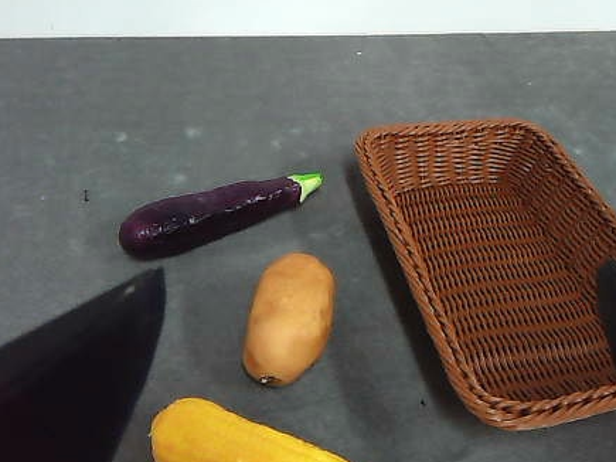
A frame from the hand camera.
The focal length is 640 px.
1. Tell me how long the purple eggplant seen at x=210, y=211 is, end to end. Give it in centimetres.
17.3 centimetres
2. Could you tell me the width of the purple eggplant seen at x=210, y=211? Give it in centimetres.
3.8 centimetres
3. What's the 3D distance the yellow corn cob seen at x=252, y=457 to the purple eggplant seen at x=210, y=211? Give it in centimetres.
20.8 centimetres
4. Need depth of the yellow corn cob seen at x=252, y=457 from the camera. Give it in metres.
0.352 metres
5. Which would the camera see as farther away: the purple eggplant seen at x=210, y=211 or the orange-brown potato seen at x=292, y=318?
the purple eggplant
